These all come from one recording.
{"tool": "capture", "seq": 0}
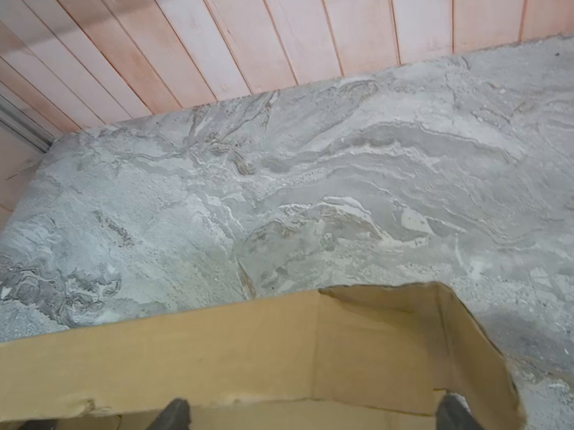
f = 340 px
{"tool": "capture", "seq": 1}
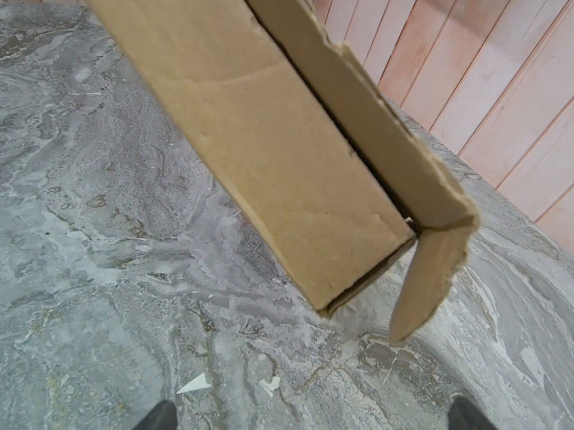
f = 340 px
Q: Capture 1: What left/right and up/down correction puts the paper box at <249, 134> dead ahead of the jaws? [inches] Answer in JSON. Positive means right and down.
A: {"right_in": -0.8, "down_in": -2.3}
